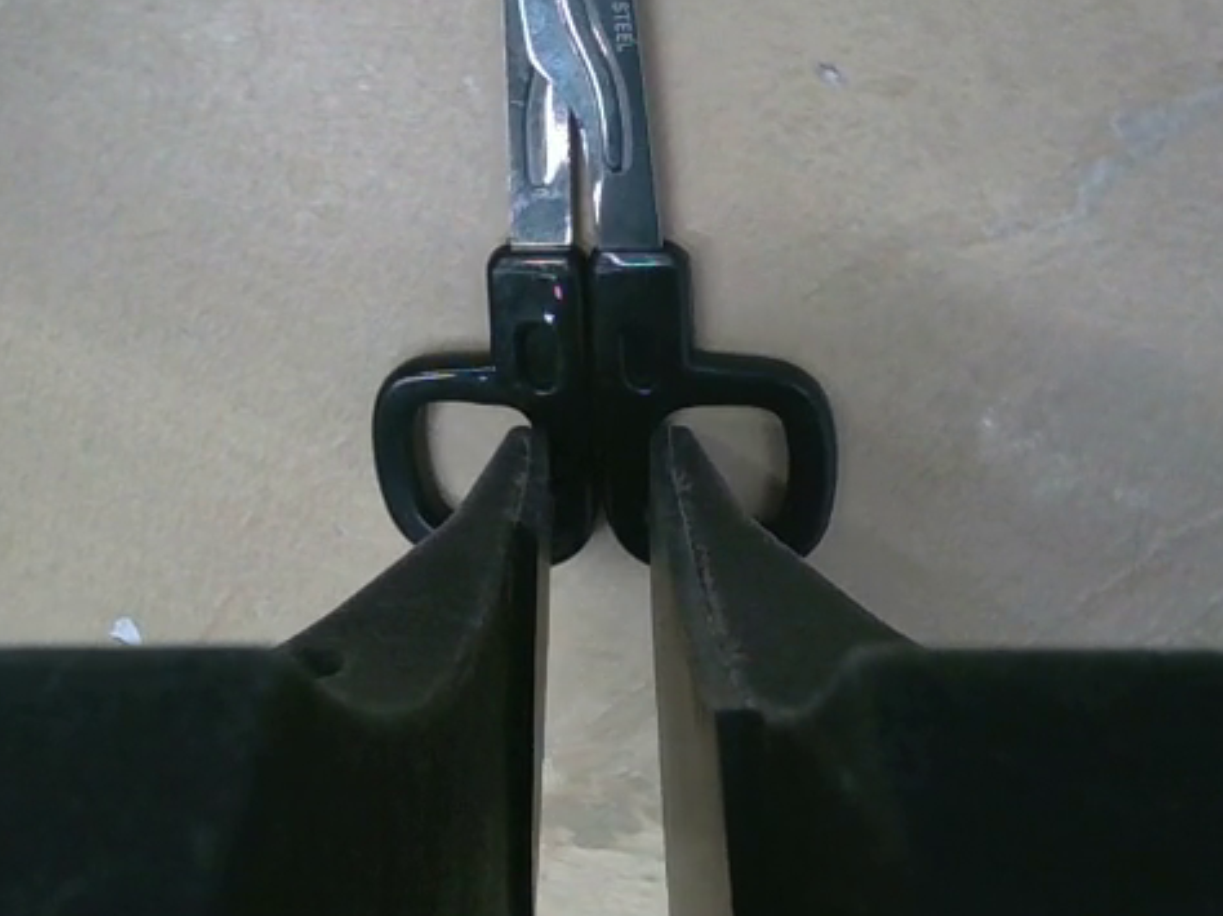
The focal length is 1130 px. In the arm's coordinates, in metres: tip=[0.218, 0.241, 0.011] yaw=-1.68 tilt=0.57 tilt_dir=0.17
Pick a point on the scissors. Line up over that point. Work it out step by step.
Scissors: at (597, 367)
Going straight down, the gripper lands at: (602, 448)
Gap right in the image ~ 0.000 m
Gap up in the image ~ 0.012 m
Image right, in the arm's axes = (cos(yaw), sin(yaw)) = (cos(-1.68), sin(-1.68)) = (-0.109, -0.994)
Image up, in the arm's axes = (-sin(yaw), cos(yaw)) = (0.994, -0.109)
Move = gap right * image right + gap up * image up = 0.000 * (-0.109, -0.994) + 0.012 * (0.994, -0.109) = (0.012, -0.001) m
New position = tip + move = (0.218, 0.241) + (0.012, -0.001) = (0.230, 0.240) m
Length of the move = sqrt(0.012**2 + (-0.001)**2) = 0.012 m
Lined up already (within 0.02 m)? 0.012 < 0.02, so yes
